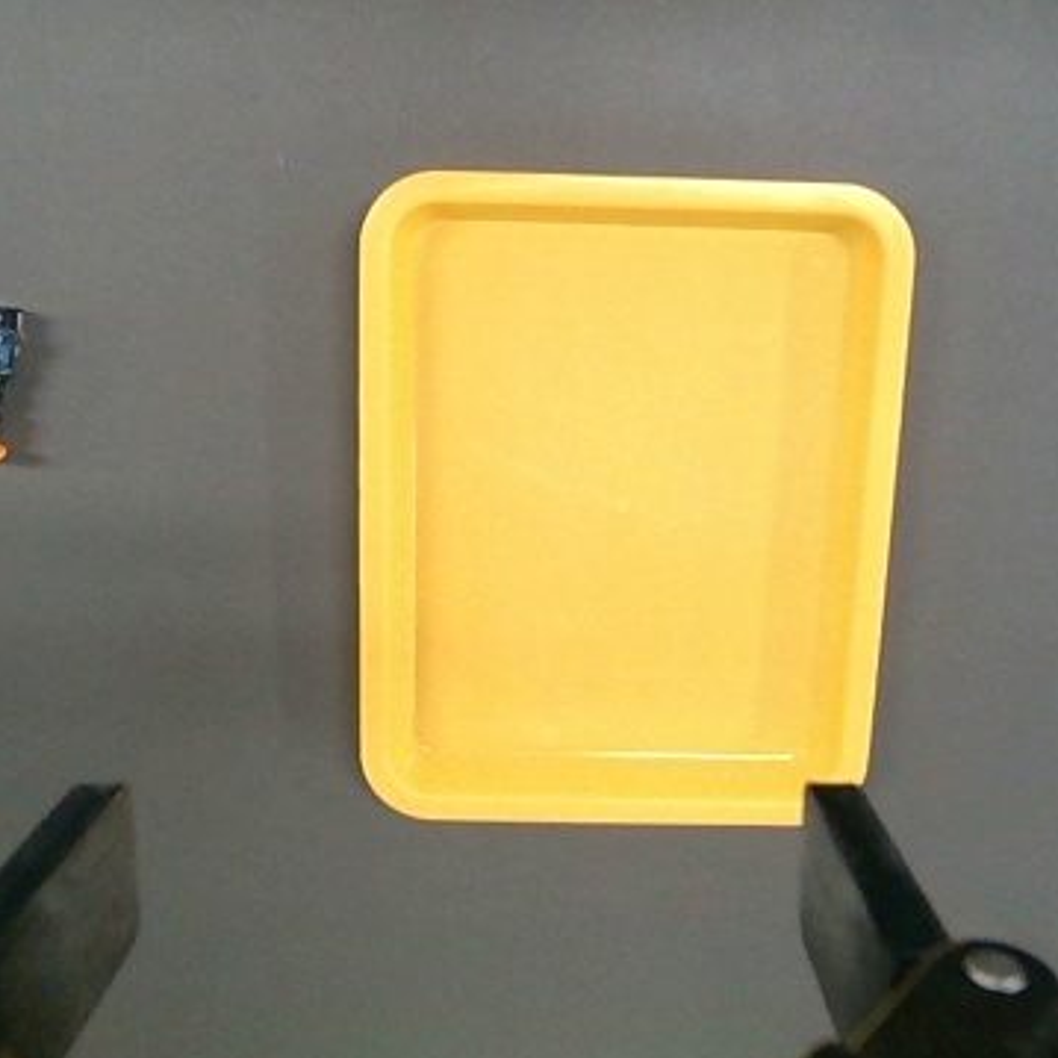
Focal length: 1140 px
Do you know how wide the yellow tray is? ~264 mm
